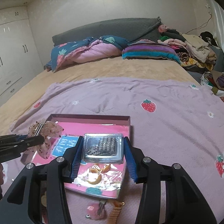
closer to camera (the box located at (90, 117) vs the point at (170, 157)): the point at (170, 157)
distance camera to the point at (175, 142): 24.8 centimetres
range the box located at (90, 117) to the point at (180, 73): 70.9 centimetres
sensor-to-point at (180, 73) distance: 62.1 centimetres
